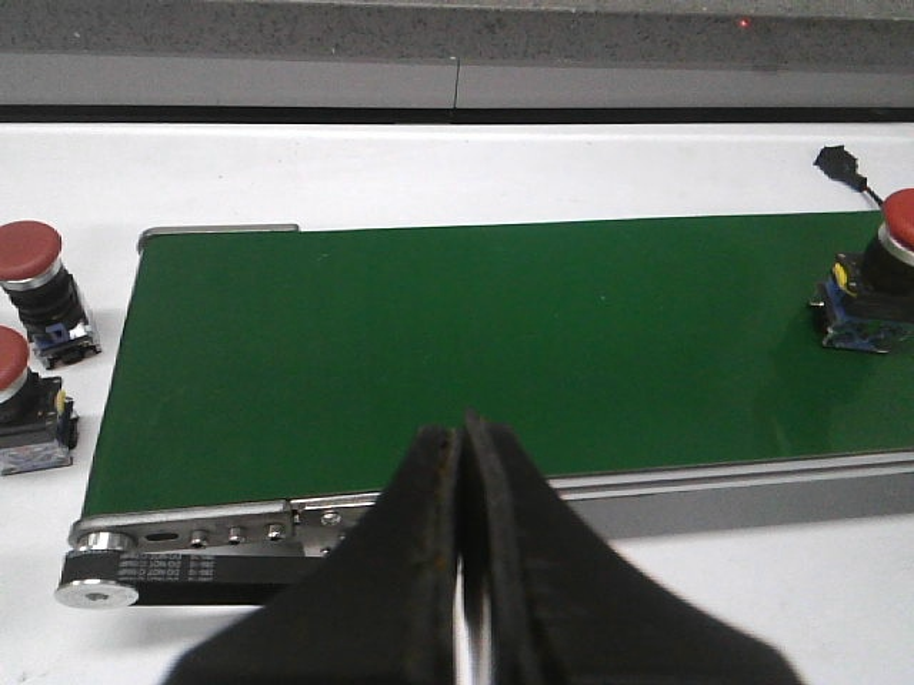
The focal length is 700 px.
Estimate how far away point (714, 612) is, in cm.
32.3
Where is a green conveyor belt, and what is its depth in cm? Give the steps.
Location: (287, 360)
Endpoints: (115, 376), (808, 320)
Apparent size = √((808 - 115)² + (376 - 320)²) = 695 px
Actual size ≈ 32.7 cm
Depth = focal length × actual size / apparent size = 700 × 32.7 / 695 = 32.9 cm
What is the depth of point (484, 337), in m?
0.332
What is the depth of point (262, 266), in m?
0.350
